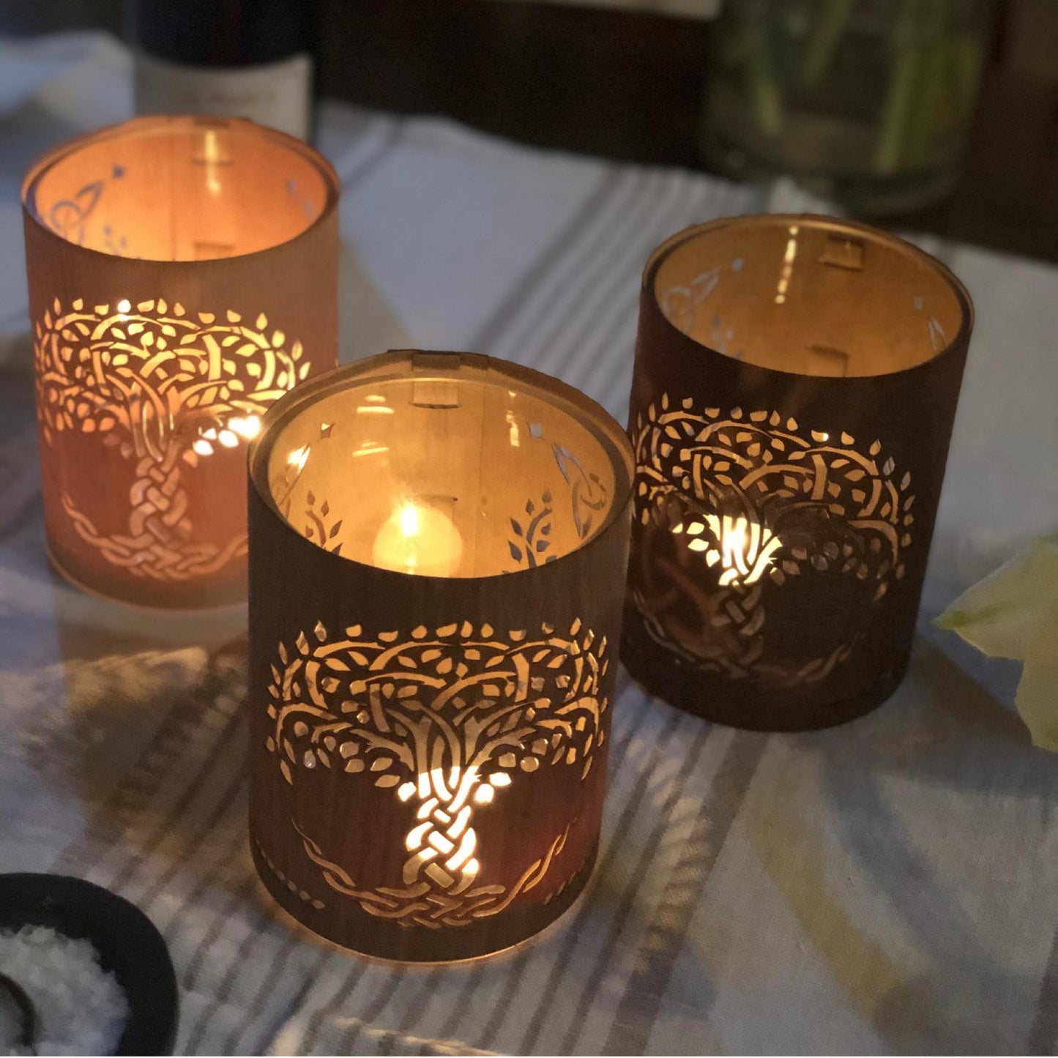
Width of the medium brown candle lantern @ (432, 649) please. [centimetres]
8.3
What's the actual width across the celtic knot cutout @ (438, 744)? [centimetres]
7.4
If I'm looking through this camera, how far away is the celtic knot cutout @ (438, 744)? [centimetres]
53.5
